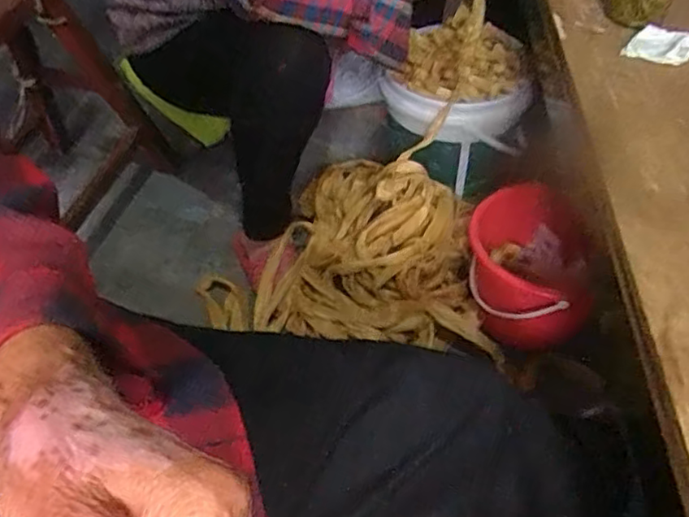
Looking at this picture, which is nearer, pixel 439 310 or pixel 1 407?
pixel 1 407

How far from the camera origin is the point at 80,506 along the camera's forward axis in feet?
0.576

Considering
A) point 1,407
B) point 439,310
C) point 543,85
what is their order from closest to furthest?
point 1,407, point 439,310, point 543,85

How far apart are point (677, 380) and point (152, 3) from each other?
87.0 cm

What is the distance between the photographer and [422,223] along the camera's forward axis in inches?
40.13

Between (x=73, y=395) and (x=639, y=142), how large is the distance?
576mm

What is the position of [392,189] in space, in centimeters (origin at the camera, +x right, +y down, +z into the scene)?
(8.2, -11.6, 104.8)

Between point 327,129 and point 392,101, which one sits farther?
point 327,129

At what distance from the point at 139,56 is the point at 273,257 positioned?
0.404 m

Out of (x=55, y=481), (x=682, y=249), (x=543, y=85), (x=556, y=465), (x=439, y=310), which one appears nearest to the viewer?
(x=55, y=481)

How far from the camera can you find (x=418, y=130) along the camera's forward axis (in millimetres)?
1067

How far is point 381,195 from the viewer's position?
1058 mm

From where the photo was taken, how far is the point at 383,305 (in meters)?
0.982

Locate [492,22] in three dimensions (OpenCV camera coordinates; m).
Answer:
(0.258, -0.411, 1.078)

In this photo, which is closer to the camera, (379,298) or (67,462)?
(67,462)

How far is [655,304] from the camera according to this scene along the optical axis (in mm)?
455

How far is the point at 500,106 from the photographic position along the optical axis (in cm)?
107.0

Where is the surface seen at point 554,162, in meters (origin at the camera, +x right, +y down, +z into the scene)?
(0.371, -0.170, 1.092)

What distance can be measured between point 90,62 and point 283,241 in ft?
1.628

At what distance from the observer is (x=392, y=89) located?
3.502 ft

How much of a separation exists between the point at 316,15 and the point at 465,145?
0.418m

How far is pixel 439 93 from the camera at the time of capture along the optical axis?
1035 mm

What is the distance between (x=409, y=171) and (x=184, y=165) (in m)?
0.508
